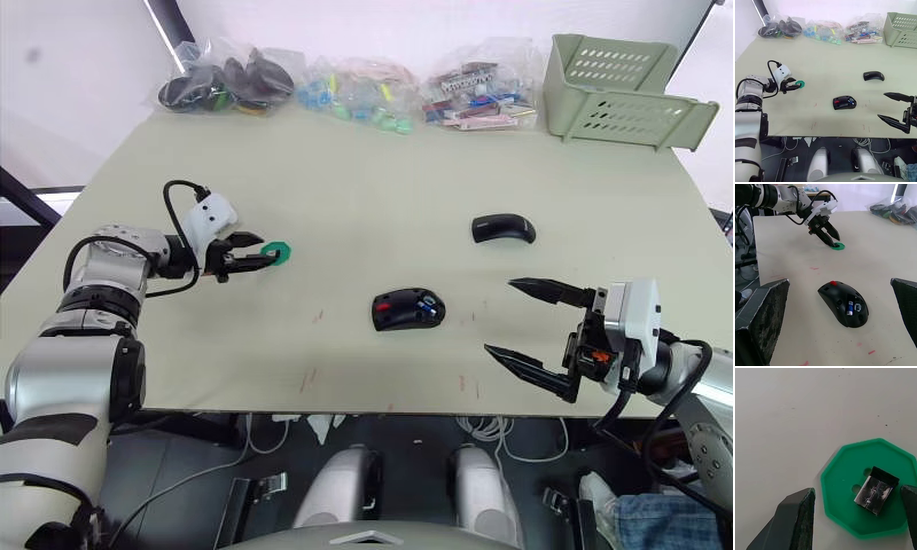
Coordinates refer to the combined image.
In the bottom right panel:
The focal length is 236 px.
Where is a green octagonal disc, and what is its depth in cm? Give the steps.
Position in the image: (842, 472)
Endpoints: (864, 441), (880, 535)
Apparent size = √((880 - 864)² + (535 - 441)²) = 95 px
True size ≈ 4.6 cm
Distance = focal length × true size / apparent size = 236 × 4.6 / 95 = 11.4 cm
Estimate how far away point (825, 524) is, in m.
0.107
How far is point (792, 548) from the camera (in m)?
0.062
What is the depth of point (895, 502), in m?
0.104
